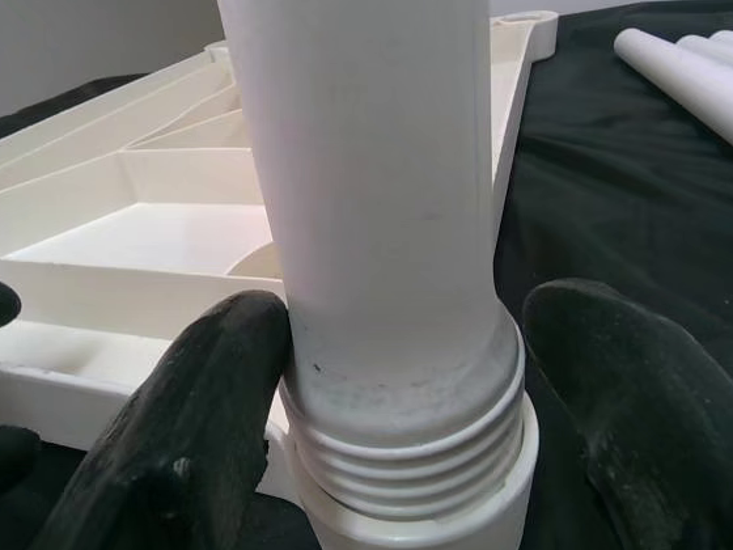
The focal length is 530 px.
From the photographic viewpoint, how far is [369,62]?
6.1 centimetres

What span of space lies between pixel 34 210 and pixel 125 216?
0.043 metres

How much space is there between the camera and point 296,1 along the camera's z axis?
59 millimetres

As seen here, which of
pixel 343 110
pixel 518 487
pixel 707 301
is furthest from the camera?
pixel 707 301

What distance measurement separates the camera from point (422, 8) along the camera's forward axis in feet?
0.193

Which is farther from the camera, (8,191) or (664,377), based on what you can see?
(8,191)

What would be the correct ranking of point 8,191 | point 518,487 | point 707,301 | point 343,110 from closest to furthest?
point 343,110 < point 518,487 < point 707,301 < point 8,191

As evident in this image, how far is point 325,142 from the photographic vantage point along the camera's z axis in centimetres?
6.6

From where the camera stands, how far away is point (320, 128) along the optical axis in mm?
66

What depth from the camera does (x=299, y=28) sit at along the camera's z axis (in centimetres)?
6.0

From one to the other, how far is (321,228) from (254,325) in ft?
0.063

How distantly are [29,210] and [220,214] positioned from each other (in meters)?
0.098

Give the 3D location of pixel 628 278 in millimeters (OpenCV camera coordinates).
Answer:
(94, 1, 190)

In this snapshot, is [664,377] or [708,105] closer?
[664,377]

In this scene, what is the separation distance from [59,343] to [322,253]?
167 mm

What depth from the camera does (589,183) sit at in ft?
0.838

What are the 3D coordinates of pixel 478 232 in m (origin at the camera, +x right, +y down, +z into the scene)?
(0.016, -0.006, 0.077)

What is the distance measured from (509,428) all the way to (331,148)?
0.185 feet

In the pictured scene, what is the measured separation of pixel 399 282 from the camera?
0.074 m

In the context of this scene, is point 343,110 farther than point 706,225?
No

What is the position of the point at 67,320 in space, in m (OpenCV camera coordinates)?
(-0.115, 0.017, 0.204)

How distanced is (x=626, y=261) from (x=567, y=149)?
10.6 centimetres

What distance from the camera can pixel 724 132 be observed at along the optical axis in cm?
27.0
